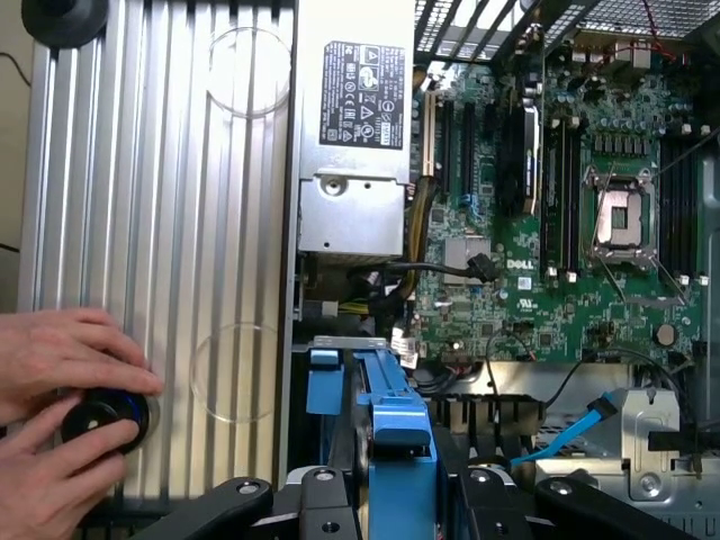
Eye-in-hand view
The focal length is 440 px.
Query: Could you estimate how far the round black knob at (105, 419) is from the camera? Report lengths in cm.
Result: Depth: 36.0 cm.
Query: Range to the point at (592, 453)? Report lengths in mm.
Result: Roughly 355 mm.
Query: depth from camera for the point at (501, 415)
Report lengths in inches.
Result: It's about 13.5 in away.
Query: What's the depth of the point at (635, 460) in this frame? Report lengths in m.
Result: Roughly 0.343 m.
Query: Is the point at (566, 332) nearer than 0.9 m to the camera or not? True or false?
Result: True
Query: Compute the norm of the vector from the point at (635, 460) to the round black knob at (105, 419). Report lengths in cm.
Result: I'd say 42.6 cm.
